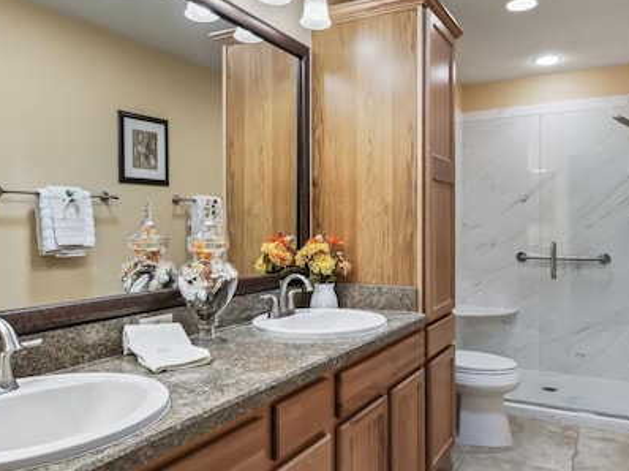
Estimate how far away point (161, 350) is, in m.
1.290
